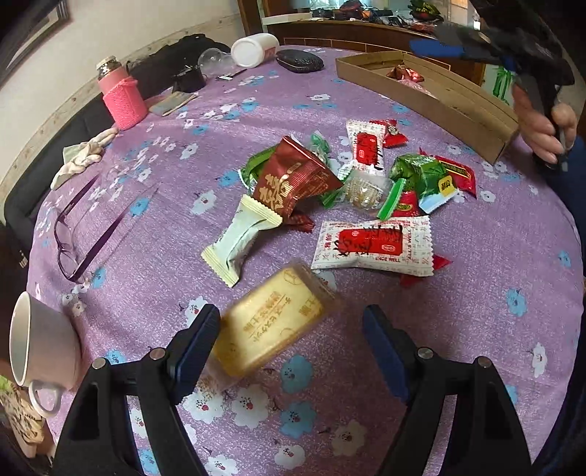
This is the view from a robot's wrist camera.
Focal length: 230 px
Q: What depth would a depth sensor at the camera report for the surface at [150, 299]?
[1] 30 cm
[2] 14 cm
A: [2]
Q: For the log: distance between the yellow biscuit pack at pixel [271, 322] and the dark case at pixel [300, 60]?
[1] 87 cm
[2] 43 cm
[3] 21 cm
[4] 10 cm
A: [2]
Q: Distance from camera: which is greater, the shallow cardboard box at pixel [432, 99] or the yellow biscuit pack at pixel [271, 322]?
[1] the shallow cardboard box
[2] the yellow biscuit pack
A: [1]
